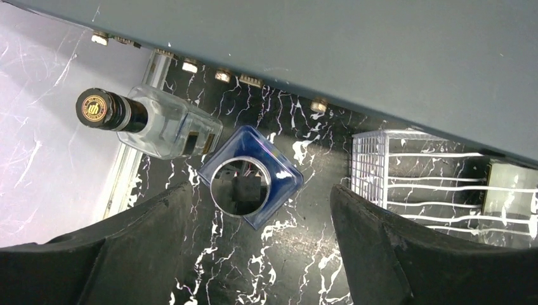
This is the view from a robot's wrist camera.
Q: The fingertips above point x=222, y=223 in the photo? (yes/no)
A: yes
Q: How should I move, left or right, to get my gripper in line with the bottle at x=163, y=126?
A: left
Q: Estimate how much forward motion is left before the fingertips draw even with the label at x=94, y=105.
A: 0.067 m
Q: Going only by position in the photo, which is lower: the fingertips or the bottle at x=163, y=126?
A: the fingertips
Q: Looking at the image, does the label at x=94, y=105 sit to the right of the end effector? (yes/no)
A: no
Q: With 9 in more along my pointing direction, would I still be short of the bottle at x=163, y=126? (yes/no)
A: no
